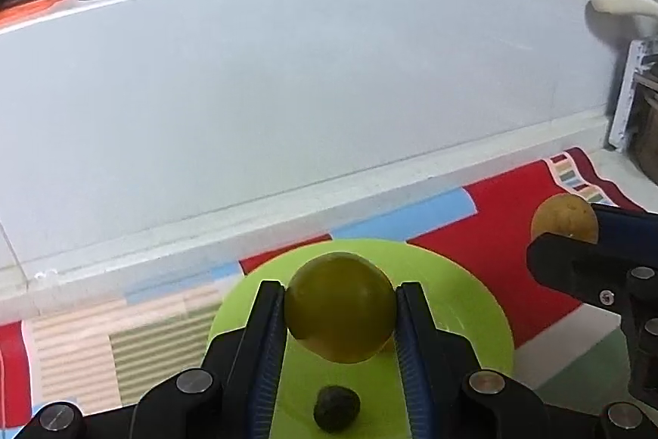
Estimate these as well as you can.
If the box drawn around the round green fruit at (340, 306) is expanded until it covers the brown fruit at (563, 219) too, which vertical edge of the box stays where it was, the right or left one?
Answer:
left
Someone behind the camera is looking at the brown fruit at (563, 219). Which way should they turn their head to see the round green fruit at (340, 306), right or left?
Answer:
left
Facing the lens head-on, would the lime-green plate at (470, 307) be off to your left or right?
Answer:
left
